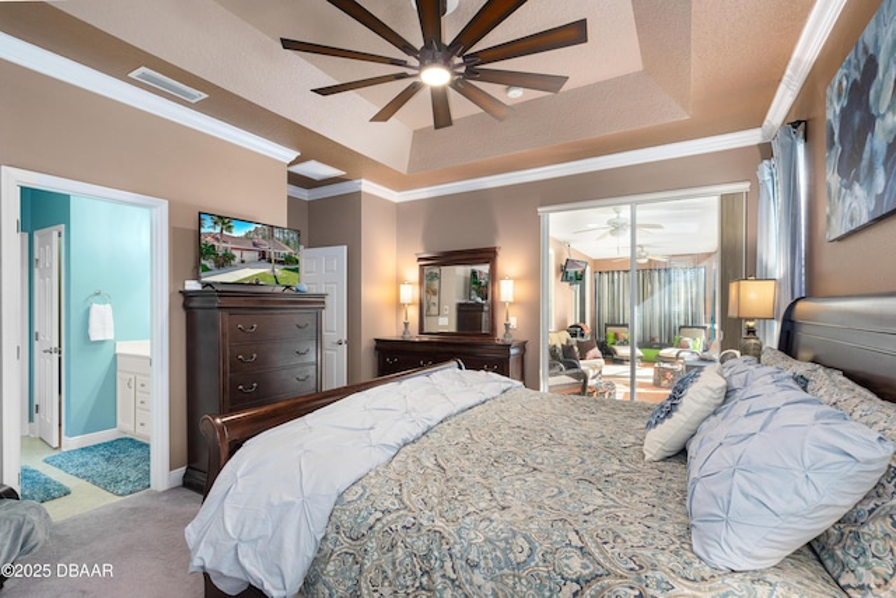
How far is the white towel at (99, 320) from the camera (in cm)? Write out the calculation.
Endpoints: (101, 303), (101, 341)
Real size ≈ 36.6 cm
Apparent size = 341 - 303 = 38 px
Focal length ≈ 420 px
Distance = focal length · real size / apparent size = 420 · 36.6 / 38 = 404.5 cm
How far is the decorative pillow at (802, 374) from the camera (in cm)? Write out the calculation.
Endpoints: (761, 360), (838, 389)
Real size ≈ 31.5 cm
Apparent size = √((838 - 761)² + (389 - 360)²) = 82 px
Distance = focal length · real size / apparent size = 420 · 31.5 / 82 = 161.3 cm
